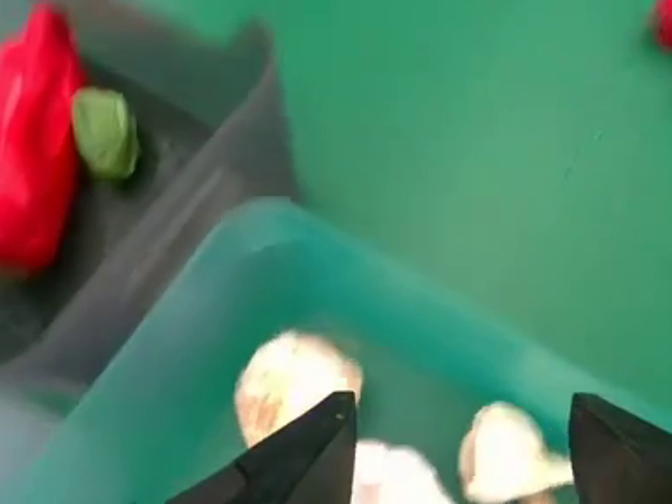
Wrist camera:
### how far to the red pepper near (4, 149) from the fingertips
About 22.2 centimeters.

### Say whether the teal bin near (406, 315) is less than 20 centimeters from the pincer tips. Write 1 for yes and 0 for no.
1

